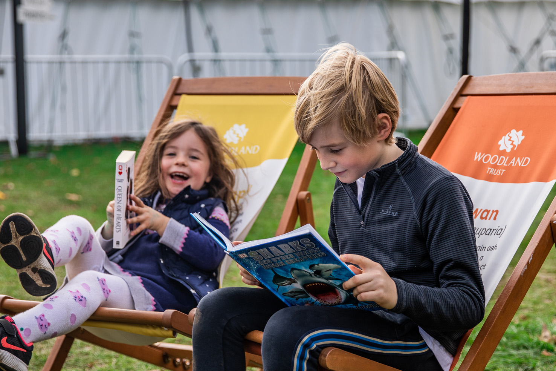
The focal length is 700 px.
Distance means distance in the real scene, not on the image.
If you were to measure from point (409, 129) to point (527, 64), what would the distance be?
223 centimetres

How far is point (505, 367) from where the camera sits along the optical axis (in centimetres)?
275

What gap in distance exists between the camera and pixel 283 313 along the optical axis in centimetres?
162

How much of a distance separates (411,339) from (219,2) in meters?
9.19

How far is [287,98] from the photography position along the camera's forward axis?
9.47 feet

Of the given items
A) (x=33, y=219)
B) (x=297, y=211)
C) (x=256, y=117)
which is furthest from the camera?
(x=33, y=219)

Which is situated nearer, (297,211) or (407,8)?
(297,211)

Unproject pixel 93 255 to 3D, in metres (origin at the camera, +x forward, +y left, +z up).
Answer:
(2.37, 0.62, -0.24)

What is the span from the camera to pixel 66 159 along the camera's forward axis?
27.2 feet

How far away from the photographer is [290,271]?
1579mm

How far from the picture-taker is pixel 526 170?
2128 millimetres

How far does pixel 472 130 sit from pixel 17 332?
1558 mm

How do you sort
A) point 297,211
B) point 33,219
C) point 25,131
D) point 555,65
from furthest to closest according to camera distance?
point 555,65 → point 25,131 → point 33,219 → point 297,211

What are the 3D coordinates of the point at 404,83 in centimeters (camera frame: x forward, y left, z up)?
(915, -167, 134)

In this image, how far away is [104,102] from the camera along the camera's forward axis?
1003 centimetres

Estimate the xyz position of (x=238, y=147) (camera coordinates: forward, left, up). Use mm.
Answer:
(2928, 165, 159)

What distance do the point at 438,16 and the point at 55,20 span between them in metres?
5.65

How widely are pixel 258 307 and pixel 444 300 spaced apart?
488 millimetres

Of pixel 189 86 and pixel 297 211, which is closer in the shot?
pixel 297 211

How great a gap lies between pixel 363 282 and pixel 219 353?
44cm

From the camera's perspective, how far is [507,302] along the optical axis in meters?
1.74

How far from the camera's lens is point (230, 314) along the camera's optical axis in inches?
68.5

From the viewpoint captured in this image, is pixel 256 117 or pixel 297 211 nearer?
pixel 297 211
